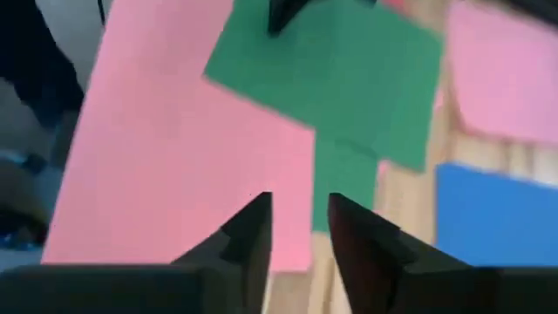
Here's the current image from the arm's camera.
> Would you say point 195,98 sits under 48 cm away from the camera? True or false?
true
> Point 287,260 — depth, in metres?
0.292 m
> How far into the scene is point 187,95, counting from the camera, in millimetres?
293 mm
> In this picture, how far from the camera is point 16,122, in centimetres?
83.9 cm
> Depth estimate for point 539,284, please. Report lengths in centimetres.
3.5 cm
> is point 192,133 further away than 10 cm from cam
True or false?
true
